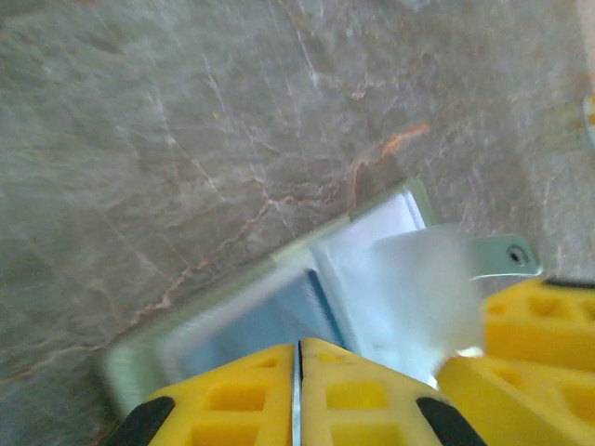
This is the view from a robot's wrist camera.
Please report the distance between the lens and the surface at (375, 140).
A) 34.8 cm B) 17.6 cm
B)

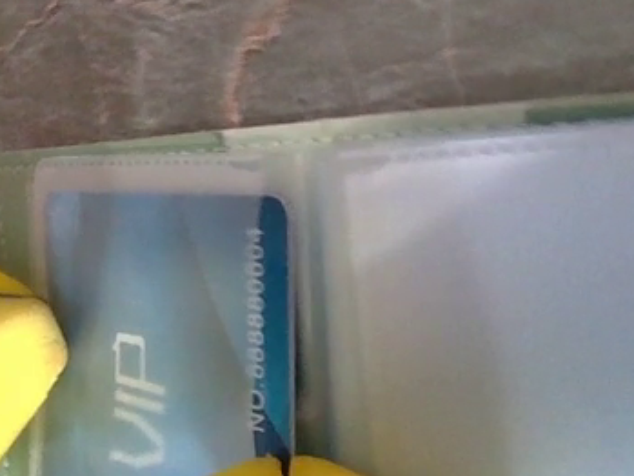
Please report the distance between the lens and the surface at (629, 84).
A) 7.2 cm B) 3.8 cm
A)

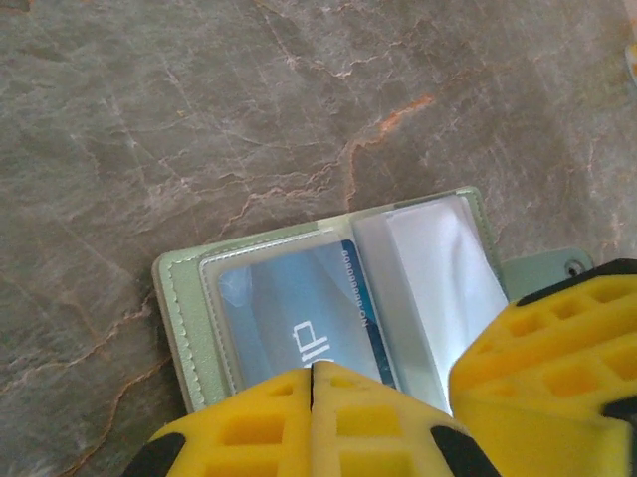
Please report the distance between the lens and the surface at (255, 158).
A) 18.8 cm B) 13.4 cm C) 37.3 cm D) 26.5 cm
B)

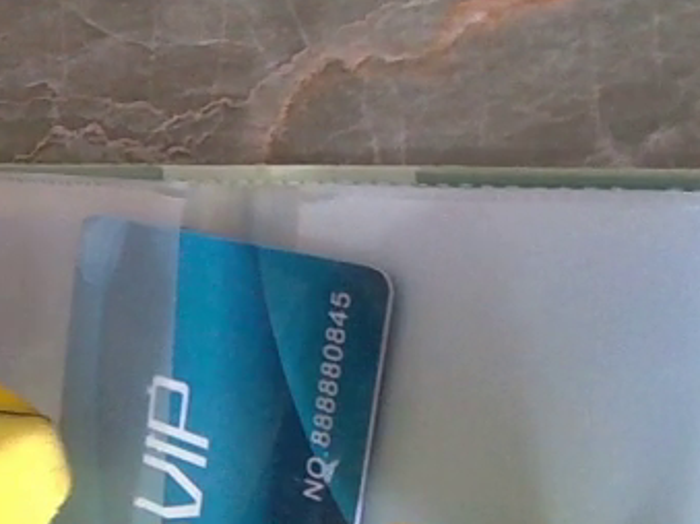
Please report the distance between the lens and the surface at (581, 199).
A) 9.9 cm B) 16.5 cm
A)

